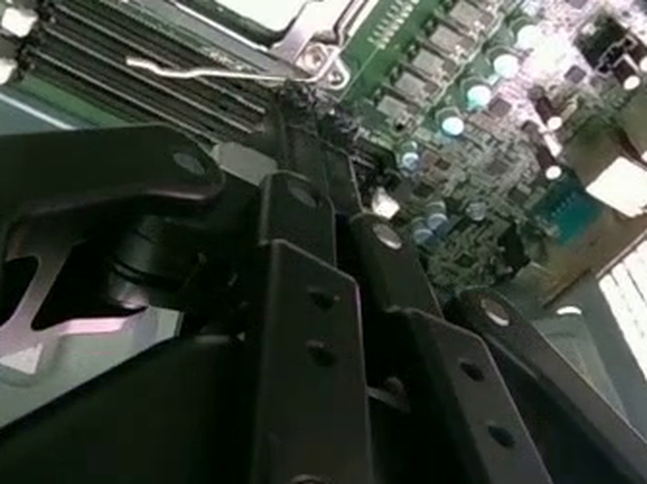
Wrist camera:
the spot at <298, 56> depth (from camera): 263 millimetres
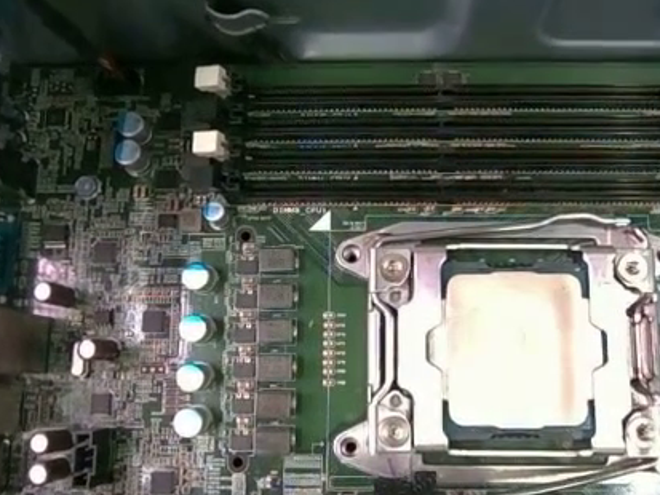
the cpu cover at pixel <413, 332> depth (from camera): 179 millimetres
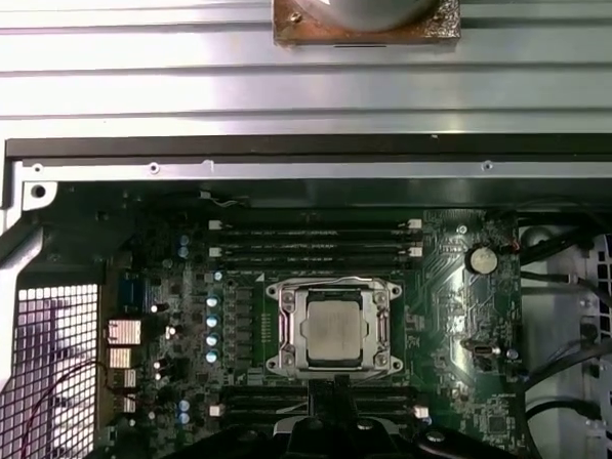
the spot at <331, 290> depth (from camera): 306 millimetres
